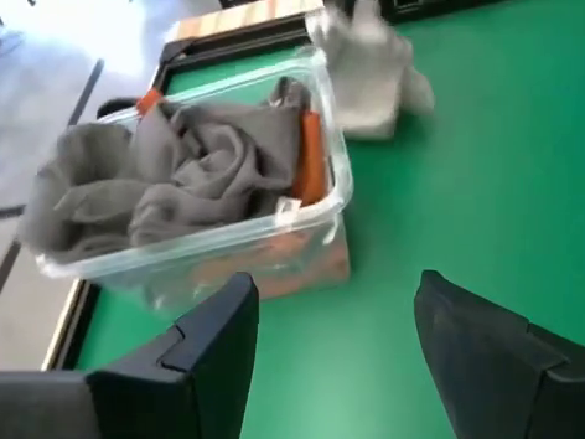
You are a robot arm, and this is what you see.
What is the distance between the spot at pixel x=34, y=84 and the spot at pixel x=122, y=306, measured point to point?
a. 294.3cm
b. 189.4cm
a
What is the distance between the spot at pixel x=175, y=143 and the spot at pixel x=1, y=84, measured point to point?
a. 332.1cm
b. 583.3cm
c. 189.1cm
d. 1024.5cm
a
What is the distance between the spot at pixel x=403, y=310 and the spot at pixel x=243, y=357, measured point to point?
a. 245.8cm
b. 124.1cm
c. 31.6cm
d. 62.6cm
c
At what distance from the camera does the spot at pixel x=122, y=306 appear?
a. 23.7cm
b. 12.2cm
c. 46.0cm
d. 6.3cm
c
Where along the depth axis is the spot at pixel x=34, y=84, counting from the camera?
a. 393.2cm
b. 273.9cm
b
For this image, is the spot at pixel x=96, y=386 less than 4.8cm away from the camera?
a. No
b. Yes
b
